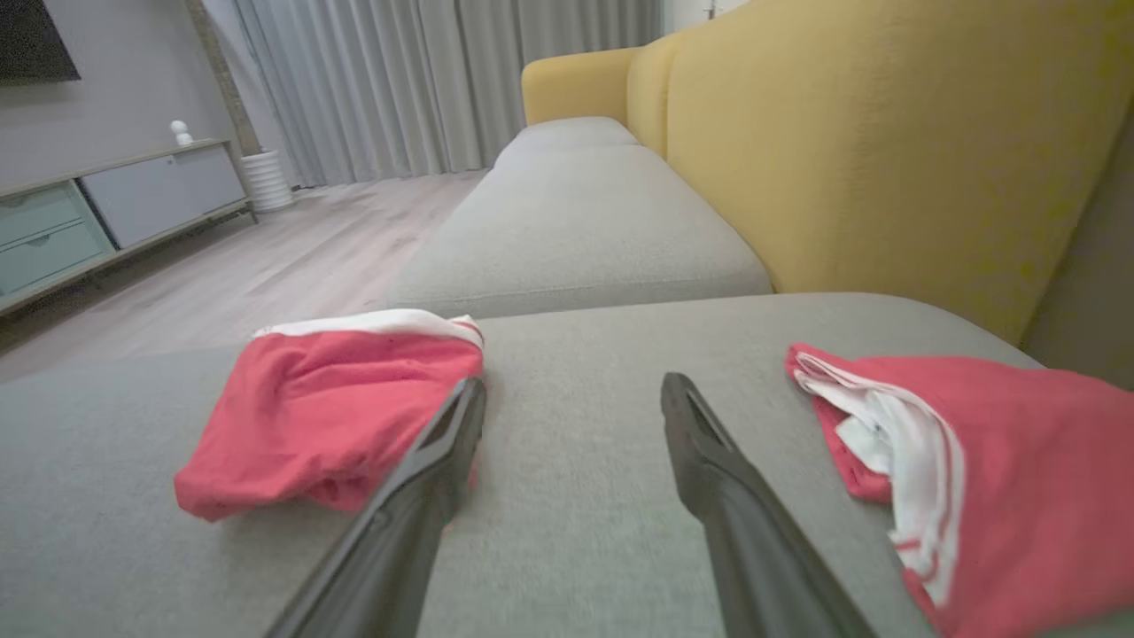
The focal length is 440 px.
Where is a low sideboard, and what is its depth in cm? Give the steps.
Location: (107, 213)
Opposite edges: (92, 167), (125, 256)
Size in pixels = √((125 - 92)² + (256 - 167)²) = 95 px
Real size ≈ 37.9 cm
Depth = focal length × real size / size in pixels = 440 × 37.9 / 95 = 175.5 cm
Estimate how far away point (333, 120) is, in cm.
335.3
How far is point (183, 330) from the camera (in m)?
1.428
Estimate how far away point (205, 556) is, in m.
0.220
